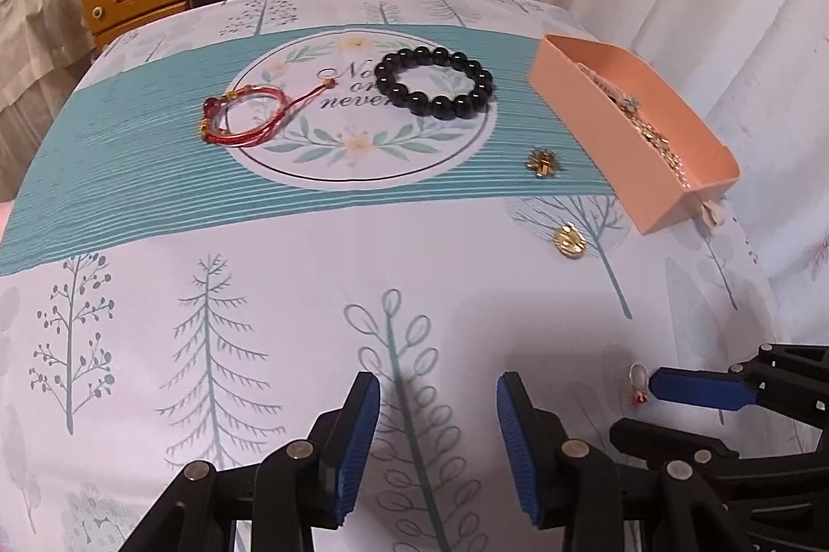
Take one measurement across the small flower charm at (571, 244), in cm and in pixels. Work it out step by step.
Physical size ≈ 2.1 cm
Endpoints: (558, 227), (581, 257)
Apparent size = √((581 − 558)² + (257 − 227)²) = 38 px
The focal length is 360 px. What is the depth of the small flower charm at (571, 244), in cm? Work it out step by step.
Distance = focal length × physical size ÷ apparent size = 360 × 2.1 ÷ 38 = 19.9 cm
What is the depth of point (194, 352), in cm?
13.4
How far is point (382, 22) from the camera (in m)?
0.285
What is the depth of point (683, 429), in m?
0.159
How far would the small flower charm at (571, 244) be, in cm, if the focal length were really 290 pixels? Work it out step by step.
Distance = focal length × physical size ÷ apparent size = 290 × 2.1 ÷ 38 = 16.0 cm
